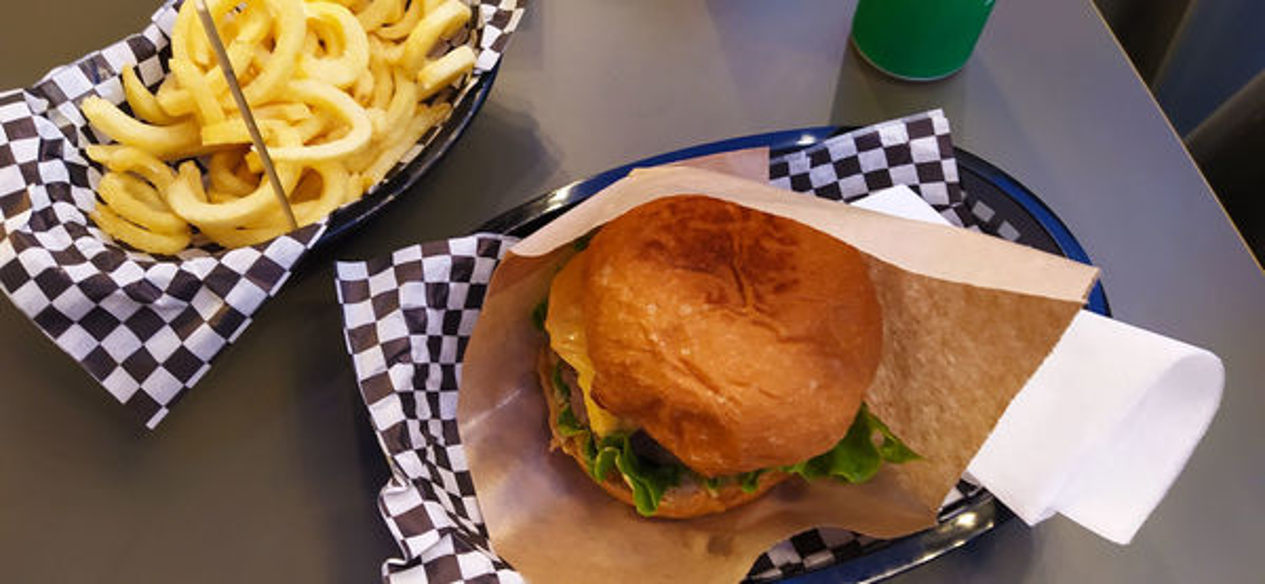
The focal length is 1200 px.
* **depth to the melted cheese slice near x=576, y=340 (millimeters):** 417
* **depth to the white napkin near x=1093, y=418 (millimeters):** 384
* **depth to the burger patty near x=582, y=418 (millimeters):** 422
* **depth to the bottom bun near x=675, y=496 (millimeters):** 411
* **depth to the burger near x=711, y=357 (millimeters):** 380
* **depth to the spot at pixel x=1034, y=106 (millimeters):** 559
